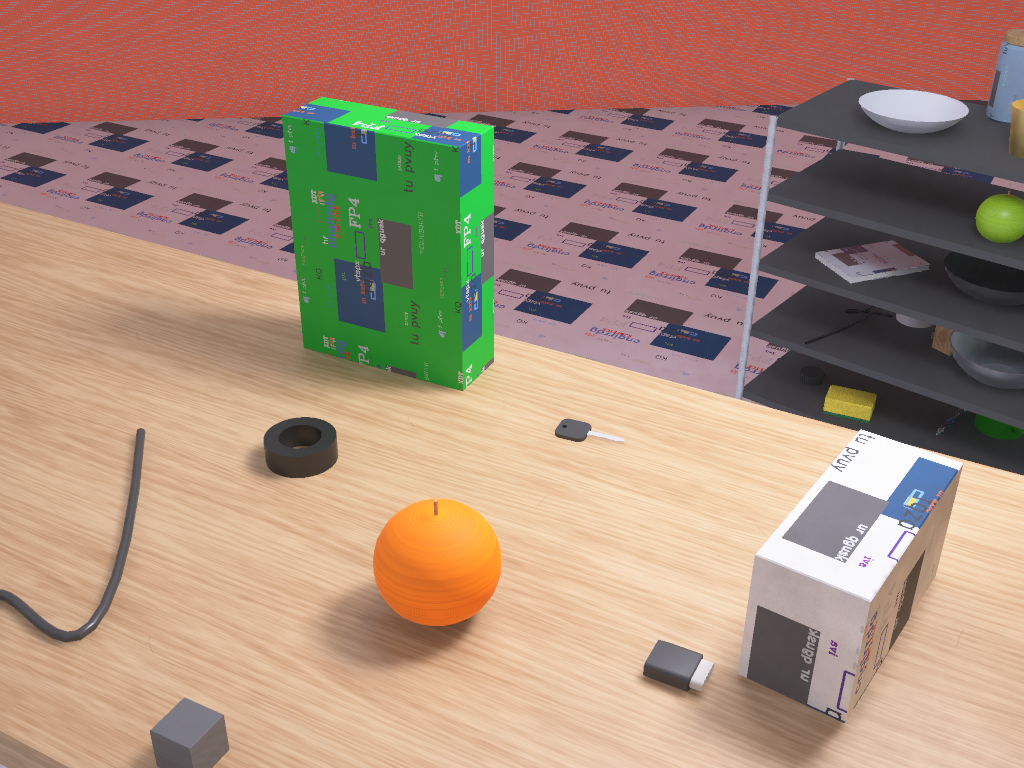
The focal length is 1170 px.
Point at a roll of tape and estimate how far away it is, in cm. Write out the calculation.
Position in the image: (305, 457)
Edges: (264, 447), (337, 447)
Apparent span = 337 - 264 = 73 px
Real span: about 5.3 cm
Depth = focal length * real span / apparent span = 1170 * 5.3 / 73 = 84.9 cm
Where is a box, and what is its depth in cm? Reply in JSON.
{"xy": [847, 572], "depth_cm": 63.5}
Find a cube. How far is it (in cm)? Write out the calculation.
Position in the image: (189, 737)
Edges: (150, 732), (226, 732)
Apparent span = 226 - 150 = 76 px
Real span: about 3.9 cm
Depth = focal length * real span / apparent span = 1170 * 3.9 / 76 = 60.0 cm
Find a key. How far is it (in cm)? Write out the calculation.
Position in the image: (581, 432)
Edges: (557, 426), (624, 442)
Apparent span = sqrt((624 - 557)^2 + (442 - 426)^2) = 69 px
Real span: about 5.4 cm
Depth = focal length * real span / apparent span = 1170 * 5.4 / 69 = 91.6 cm
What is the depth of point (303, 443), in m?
0.898
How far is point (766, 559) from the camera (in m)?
0.645
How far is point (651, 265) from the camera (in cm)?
321.0
